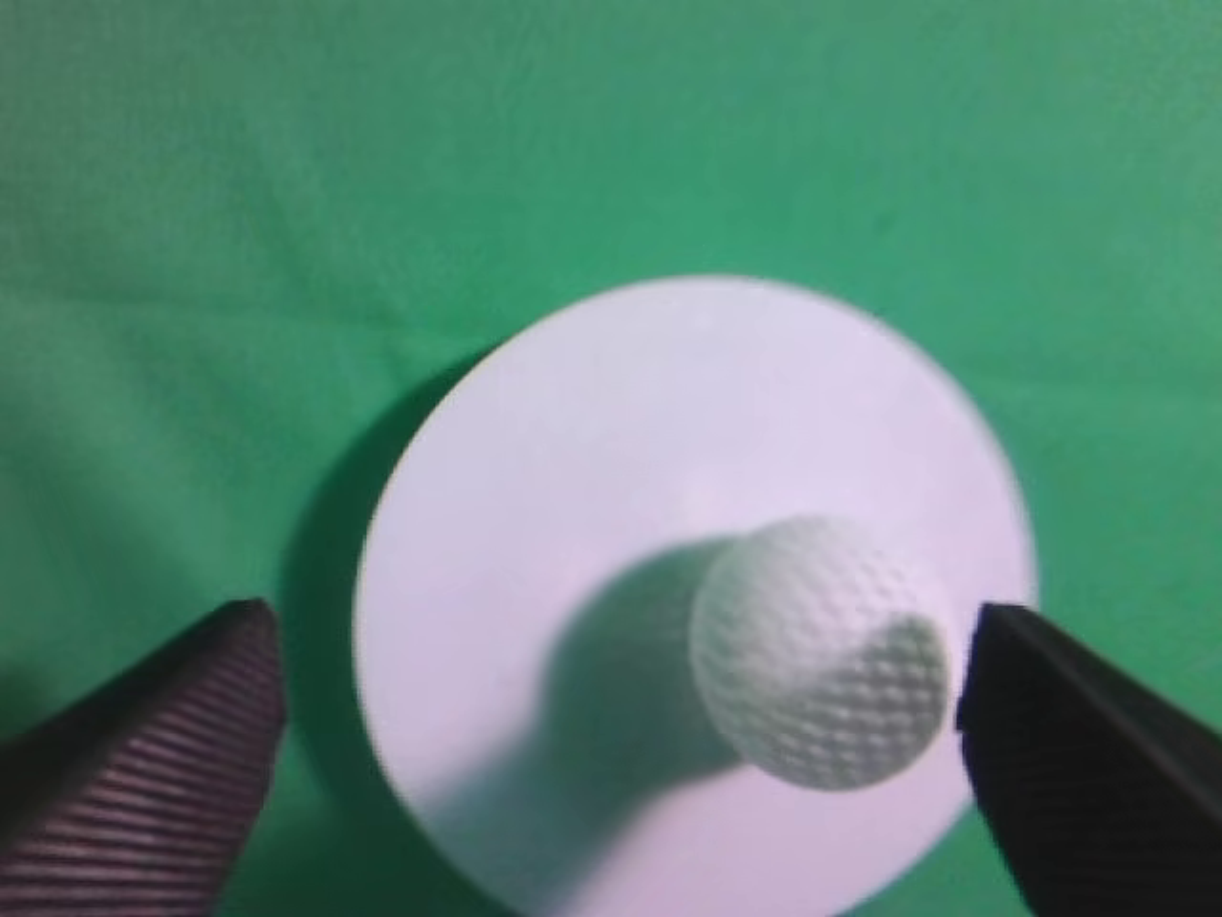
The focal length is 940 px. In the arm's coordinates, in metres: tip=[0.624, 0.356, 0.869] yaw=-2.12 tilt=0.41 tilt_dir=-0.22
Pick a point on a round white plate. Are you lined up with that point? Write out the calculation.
Round white plate: at (575, 516)
Where the gripper would land: (663, 606)
Gap right in the picture ≈ -0.016 m
Gap up in the picture ≈ 0.016 m
Picture right, in the arm's axes = (cos(yaw), sin(yaw)) = (cos(-2.12), sin(-2.12)) = (-0.522, -0.853)
Picture up, in the arm's axes = (-sin(yaw), cos(yaw)) = (0.853, -0.522)
Move = gap right × picture right + gap up × picture up = -0.016 × (-0.522, -0.853) + 0.016 × (0.853, -0.522) = (0.022, 0.005) m
Goal = tip + move = (0.624, 0.356) + (0.022, 0.005) = (0.646, 0.361) m
Length of the move = √(0.022² + 0.005²) = 0.023 m
Lined up (within 0.02 m)? 0.023 ≥ 0.02, so no
